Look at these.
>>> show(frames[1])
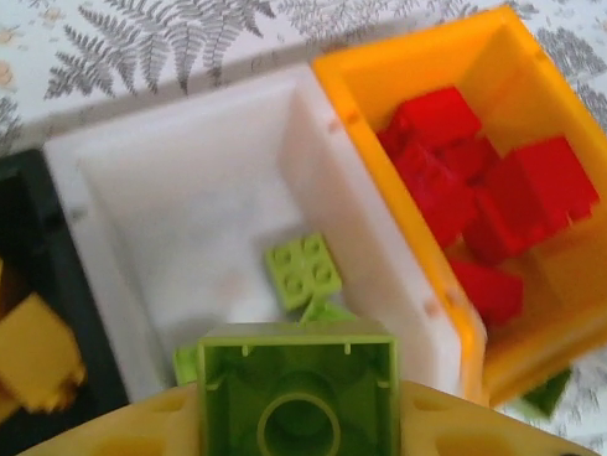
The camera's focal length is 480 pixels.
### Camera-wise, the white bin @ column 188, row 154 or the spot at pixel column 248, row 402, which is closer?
The spot at pixel column 248, row 402, by the look of it.

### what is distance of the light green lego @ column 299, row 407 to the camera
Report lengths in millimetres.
Maybe 84 mm.

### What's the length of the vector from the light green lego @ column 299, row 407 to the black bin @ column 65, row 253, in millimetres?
Best guess: 129 mm.

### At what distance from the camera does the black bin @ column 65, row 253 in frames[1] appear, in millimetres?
The black bin @ column 65, row 253 in frames[1] sits about 177 mm away.

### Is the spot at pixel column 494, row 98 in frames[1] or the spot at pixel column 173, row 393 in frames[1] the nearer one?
The spot at pixel column 173, row 393 in frames[1], by the look of it.

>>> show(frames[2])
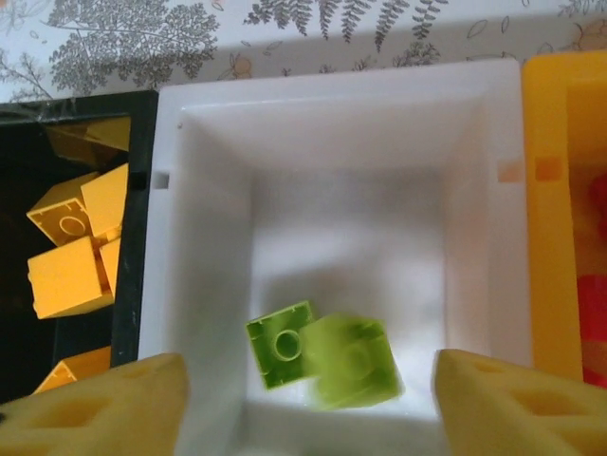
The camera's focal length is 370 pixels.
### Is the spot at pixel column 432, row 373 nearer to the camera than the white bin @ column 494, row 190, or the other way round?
The white bin @ column 494, row 190 sits closer.

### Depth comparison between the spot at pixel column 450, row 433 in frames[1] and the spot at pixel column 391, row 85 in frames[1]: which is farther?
I think the spot at pixel column 391, row 85 in frames[1].

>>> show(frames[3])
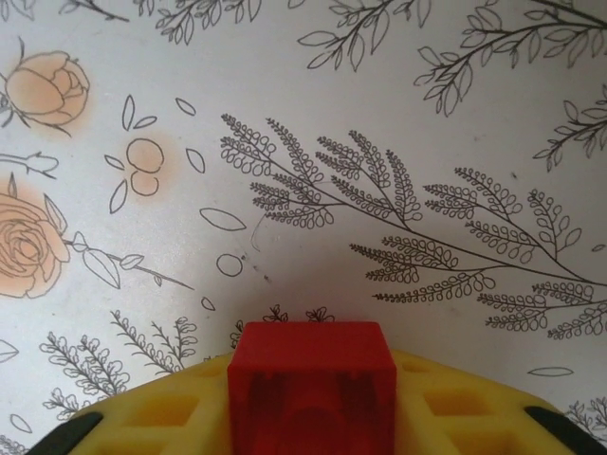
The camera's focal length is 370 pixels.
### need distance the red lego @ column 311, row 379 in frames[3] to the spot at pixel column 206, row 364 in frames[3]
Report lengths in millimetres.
It's about 26 mm.

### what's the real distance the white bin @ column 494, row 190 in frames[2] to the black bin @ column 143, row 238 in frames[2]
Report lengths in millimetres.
114 mm or so.

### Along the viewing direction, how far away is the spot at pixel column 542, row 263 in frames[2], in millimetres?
The camera is 100 mm from the spot at pixel column 542, row 263 in frames[2].

